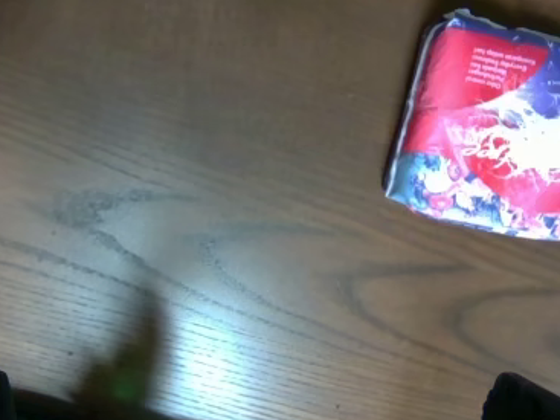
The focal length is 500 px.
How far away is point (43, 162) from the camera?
0.34m

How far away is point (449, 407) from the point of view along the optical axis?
0.43 m

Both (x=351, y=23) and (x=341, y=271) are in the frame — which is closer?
(x=351, y=23)

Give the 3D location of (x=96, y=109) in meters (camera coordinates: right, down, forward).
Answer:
(-0.128, -0.070, 0.339)

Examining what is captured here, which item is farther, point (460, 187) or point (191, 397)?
point (191, 397)

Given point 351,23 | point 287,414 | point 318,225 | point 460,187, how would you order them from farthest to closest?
point 287,414, point 318,225, point 351,23, point 460,187

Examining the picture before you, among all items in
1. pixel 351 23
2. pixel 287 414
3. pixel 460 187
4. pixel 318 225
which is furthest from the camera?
pixel 287 414

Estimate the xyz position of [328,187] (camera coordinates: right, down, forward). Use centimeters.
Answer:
(3.5, -1.7, 37.1)

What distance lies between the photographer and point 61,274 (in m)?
0.36

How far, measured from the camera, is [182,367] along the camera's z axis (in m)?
0.39

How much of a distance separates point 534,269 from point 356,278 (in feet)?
0.47

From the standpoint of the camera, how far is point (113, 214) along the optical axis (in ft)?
1.17

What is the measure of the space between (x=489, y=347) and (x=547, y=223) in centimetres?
13.1

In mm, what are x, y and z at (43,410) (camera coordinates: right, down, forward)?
(-193, 163, 385)

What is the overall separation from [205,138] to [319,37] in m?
0.10

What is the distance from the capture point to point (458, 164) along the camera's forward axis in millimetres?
320

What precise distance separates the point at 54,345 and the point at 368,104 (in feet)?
0.99

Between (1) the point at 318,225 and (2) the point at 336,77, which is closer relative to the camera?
(2) the point at 336,77

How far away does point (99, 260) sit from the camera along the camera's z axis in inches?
14.31

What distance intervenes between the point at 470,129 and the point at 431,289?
141mm

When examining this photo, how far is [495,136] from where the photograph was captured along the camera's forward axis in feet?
1.04

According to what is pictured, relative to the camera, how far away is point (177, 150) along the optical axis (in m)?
0.35

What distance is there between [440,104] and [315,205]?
0.367 feet
